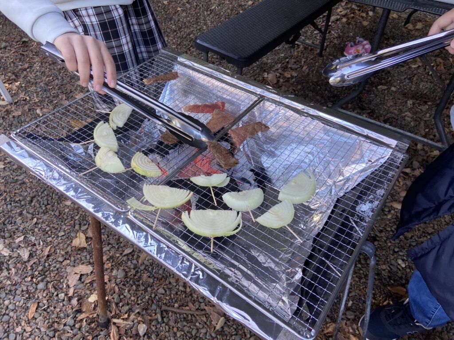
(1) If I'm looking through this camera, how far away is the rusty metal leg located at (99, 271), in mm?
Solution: 825 millimeters
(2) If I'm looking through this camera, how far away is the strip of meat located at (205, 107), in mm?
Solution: 841 millimeters
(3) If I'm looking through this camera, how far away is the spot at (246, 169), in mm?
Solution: 783 millimeters
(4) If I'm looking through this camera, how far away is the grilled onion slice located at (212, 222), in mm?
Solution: 653 millimeters
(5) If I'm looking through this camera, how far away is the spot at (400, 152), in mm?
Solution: 734 millimeters
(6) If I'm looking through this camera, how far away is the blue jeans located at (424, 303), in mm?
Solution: 805 millimeters
